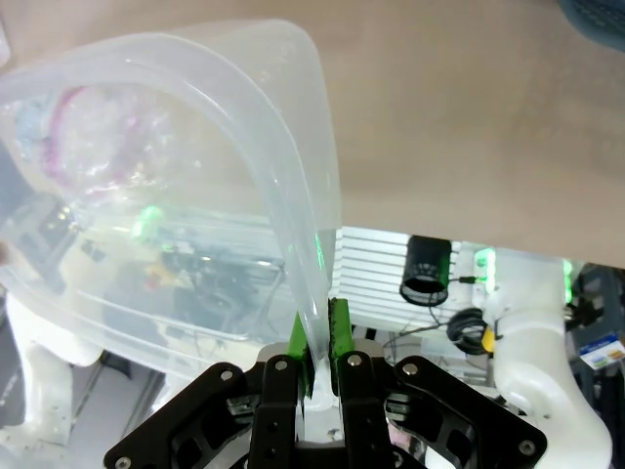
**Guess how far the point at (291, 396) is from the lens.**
around 94 millimetres

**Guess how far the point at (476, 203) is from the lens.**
around 335 millimetres

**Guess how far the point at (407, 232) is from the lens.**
around 394 millimetres

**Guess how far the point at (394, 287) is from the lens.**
around 714 millimetres

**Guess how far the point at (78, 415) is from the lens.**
around 2653 millimetres

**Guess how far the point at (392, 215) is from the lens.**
around 384 millimetres

